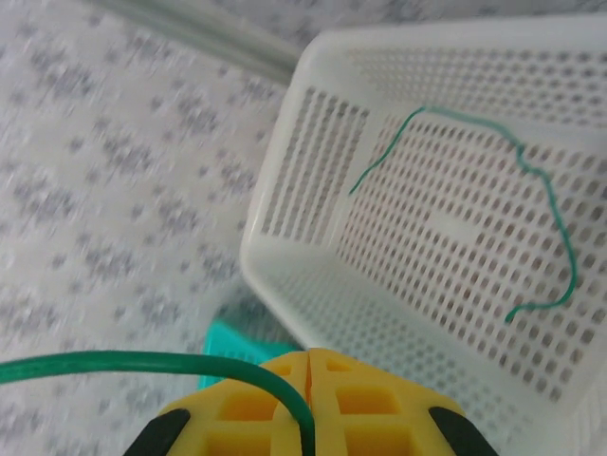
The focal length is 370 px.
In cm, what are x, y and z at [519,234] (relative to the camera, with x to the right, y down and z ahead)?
(16.9, 0.5, 29.0)

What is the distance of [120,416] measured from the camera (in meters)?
0.442

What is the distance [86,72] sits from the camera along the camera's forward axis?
0.341 m

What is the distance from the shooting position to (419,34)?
0.863 ft

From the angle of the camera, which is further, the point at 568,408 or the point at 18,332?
the point at 18,332

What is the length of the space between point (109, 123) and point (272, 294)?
233mm

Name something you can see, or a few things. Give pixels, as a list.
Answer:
- green cable (142, 363)

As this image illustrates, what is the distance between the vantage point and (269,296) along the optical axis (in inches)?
14.47

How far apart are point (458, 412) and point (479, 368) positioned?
0.273 m

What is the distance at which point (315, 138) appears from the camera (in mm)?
403

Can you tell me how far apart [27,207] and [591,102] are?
0.452m

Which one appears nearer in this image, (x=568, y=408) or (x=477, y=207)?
(x=568, y=408)

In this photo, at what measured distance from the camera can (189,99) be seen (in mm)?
402

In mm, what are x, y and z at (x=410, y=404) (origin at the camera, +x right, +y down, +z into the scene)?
(18, 31, 65)

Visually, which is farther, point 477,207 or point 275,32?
point 275,32

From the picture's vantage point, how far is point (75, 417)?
0.410m

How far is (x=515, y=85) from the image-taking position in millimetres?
254

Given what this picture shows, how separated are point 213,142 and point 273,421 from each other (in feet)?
1.333
